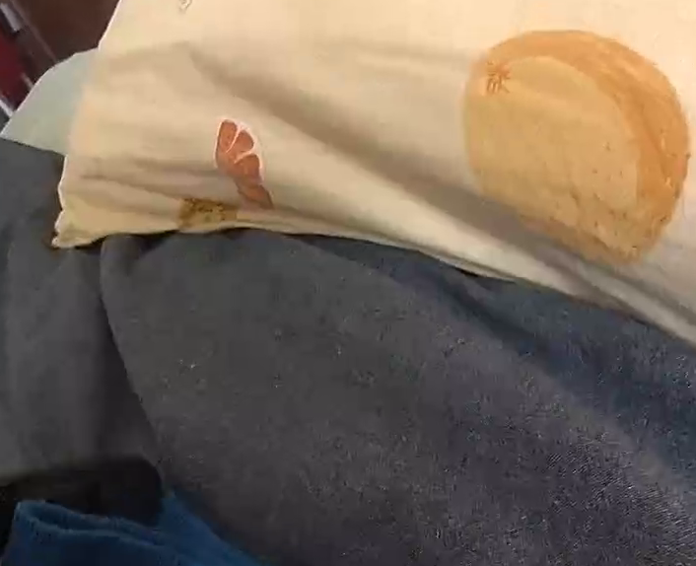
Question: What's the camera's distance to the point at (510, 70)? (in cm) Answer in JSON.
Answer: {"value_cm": 13.3}

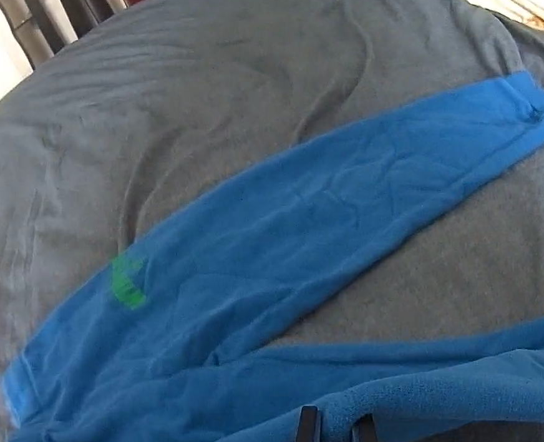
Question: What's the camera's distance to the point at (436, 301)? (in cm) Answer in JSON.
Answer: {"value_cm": 24.7}

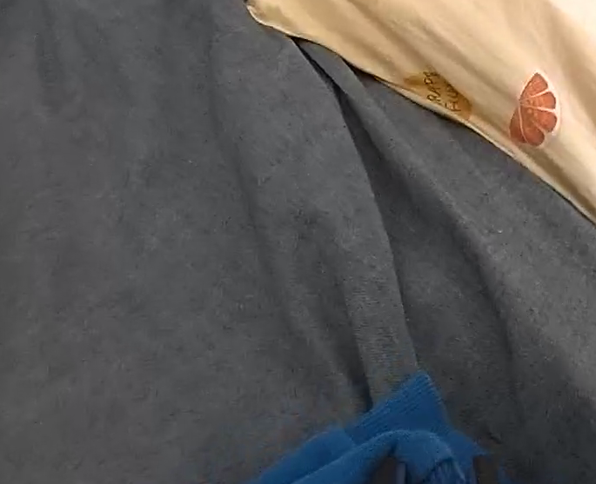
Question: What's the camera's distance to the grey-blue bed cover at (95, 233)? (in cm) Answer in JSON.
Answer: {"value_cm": 25.1}

